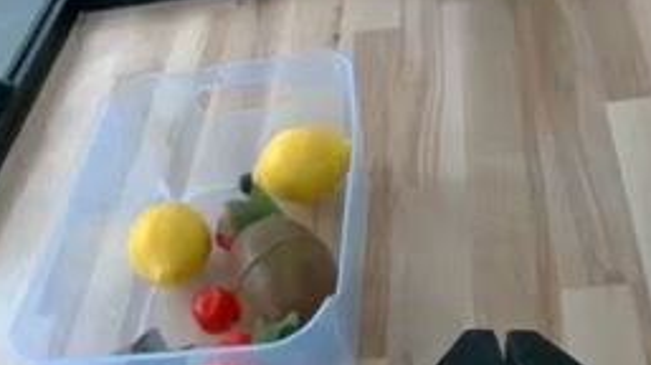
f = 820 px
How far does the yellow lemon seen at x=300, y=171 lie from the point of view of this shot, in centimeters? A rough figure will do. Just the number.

44

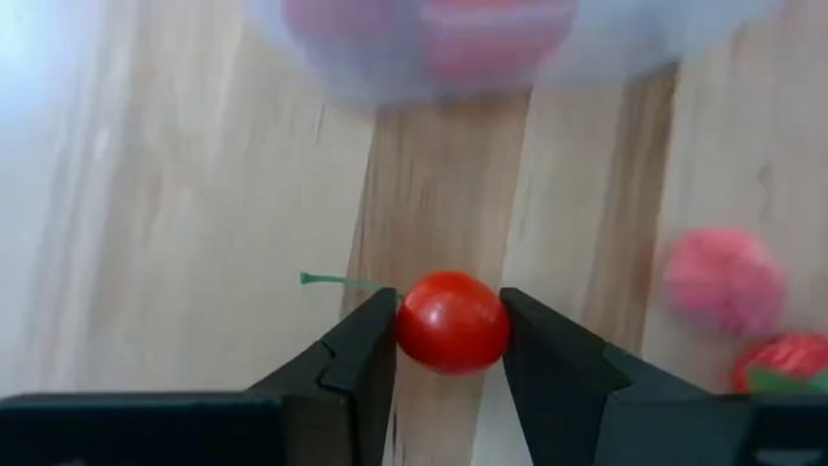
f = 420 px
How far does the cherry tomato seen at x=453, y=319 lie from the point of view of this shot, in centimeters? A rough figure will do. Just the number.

9

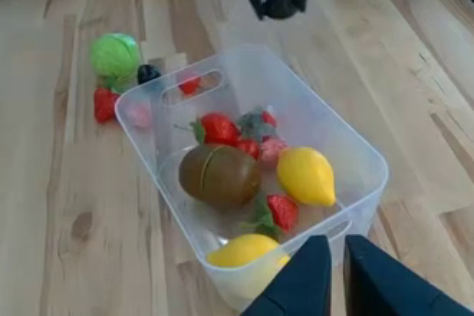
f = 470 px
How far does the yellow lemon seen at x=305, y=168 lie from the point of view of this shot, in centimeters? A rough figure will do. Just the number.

33

